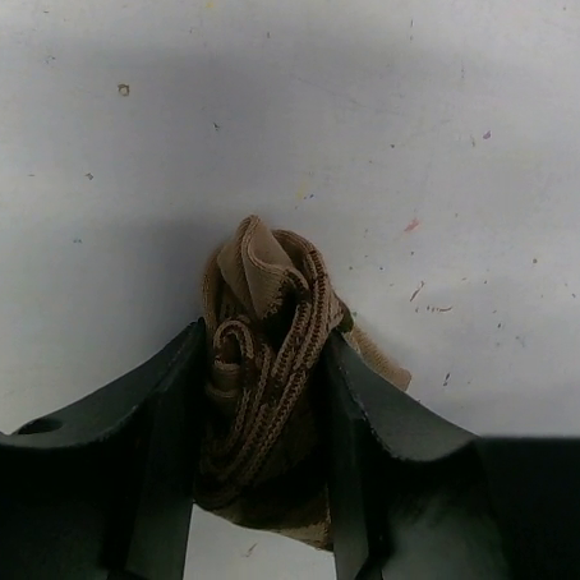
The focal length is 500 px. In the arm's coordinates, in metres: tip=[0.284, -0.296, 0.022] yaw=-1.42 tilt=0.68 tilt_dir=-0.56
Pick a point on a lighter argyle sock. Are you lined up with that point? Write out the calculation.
Lighter argyle sock: pixel (268, 312)
Spot straight below the gripper: (265, 336)
Error right in the picture ≈ -0.005 m
Error up in the picture ≈ 0.014 m
Picture right, in the arm's axes = (cos(yaw), sin(yaw)) = (cos(-1.42), sin(-1.42)) = (0.150, -0.989)
Picture up, in the arm's axes = (-sin(yaw), cos(yaw)) = (0.989, 0.150)
Move = error right · picture right + error up · picture up = -0.005 · (0.150, -0.989) + 0.014 · (0.989, 0.150) = (0.013, 0.007) m
Target = tip + move = (0.284, -0.296) + (0.013, 0.007) = (0.297, -0.289) m
Length of the move = √(0.013² + 0.007²) = 0.015 m
Lined up (within 0.02 m)? 0.015 < 0.02, so yes
